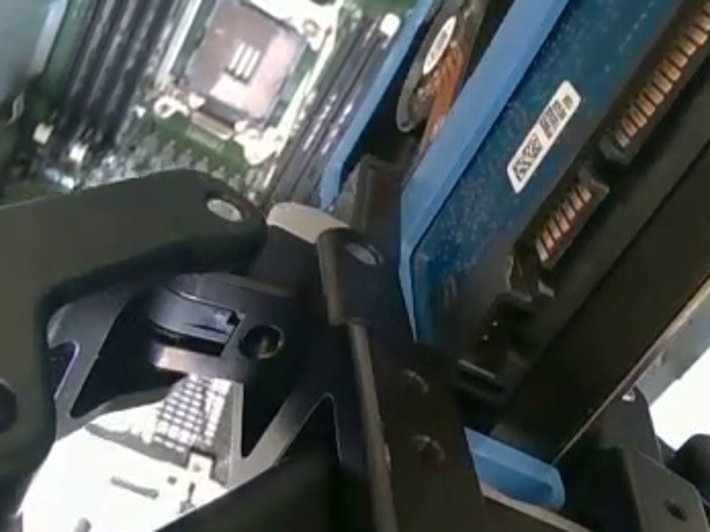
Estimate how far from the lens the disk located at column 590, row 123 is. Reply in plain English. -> In this image, the depth of the disk located at column 590, row 123 is roughly 94 mm.
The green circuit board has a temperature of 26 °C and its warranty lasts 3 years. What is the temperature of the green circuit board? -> The green circuit board is at 26 °C.
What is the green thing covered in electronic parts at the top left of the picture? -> A circuit board
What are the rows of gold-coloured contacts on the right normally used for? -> They are used to make electrical connections for power or data.
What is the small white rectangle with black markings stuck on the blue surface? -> A barcode label
